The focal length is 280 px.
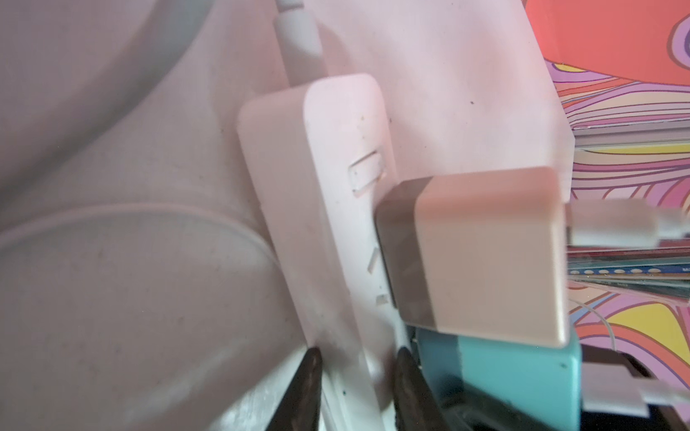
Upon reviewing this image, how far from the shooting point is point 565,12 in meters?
0.303

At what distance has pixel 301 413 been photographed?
0.069 m

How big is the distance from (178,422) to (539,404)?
0.109 m

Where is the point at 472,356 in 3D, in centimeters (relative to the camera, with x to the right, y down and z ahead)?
(4.2, 4.4, 9.3)

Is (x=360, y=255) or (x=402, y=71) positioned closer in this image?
(x=360, y=255)

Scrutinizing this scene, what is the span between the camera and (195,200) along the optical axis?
0.076 meters

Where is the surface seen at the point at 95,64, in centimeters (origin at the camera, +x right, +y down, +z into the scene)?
(-5.3, -3.0, 6.0)

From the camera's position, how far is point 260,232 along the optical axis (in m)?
0.090

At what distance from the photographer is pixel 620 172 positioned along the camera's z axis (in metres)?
0.542

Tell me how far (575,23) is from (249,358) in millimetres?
458

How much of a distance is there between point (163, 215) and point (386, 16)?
0.118m

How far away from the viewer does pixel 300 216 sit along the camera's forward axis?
0.077m

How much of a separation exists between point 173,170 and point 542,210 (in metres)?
0.091

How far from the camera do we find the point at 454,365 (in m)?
0.097

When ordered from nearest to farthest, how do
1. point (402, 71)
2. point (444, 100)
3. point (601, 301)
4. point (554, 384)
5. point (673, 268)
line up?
point (554, 384) < point (402, 71) < point (444, 100) < point (673, 268) < point (601, 301)

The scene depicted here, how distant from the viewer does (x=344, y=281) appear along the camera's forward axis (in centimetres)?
7.9

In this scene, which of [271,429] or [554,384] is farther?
[554,384]

